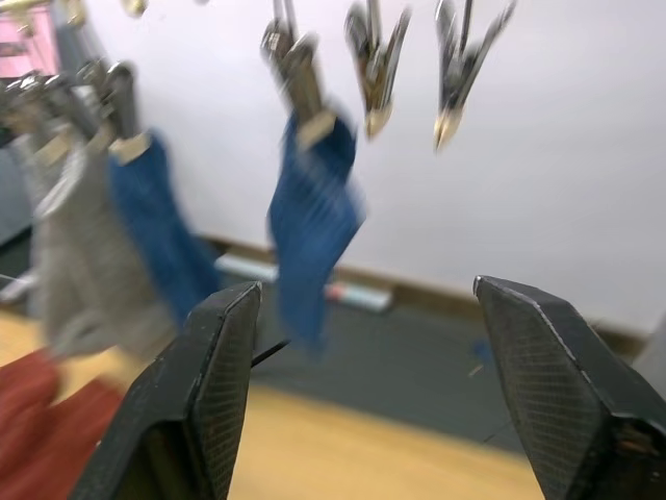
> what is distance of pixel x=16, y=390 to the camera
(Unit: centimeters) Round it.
It's 33 centimeters away.
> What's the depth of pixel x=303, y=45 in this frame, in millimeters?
Close to 215 millimeters.
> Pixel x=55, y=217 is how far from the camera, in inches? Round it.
11 inches or so.
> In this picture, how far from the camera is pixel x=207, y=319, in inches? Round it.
Somewhere near 3 inches.
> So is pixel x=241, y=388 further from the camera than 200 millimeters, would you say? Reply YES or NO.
NO
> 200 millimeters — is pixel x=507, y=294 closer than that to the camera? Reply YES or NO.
YES
